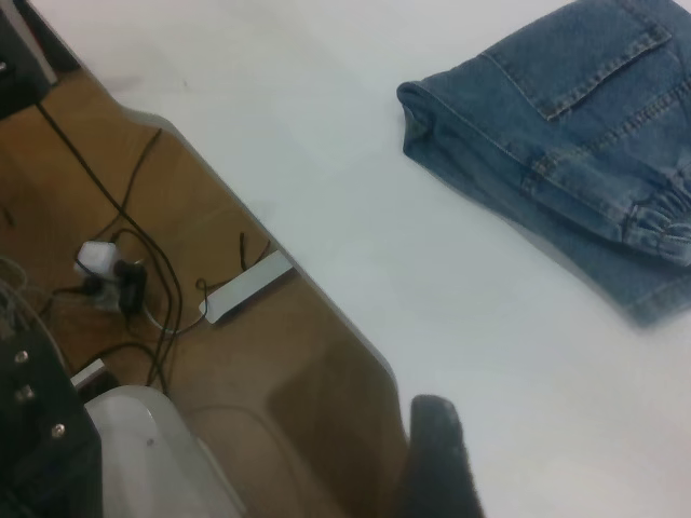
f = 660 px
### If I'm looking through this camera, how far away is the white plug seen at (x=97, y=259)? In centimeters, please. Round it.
133 centimeters

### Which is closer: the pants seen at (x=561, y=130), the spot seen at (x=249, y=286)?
the pants

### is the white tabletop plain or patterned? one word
plain

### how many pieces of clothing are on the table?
there's one piece of clothing on the table.

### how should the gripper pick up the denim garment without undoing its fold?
pinch all the layers together and lift slowly

